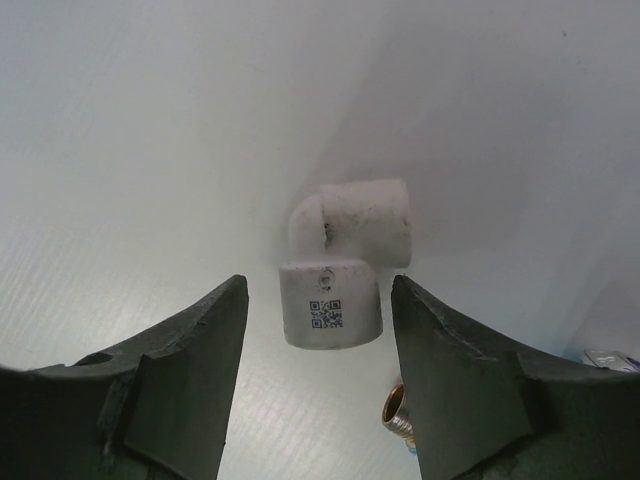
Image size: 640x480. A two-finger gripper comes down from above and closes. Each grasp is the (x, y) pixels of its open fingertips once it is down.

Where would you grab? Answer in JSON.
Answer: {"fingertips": [[260, 261], [432, 252]]}

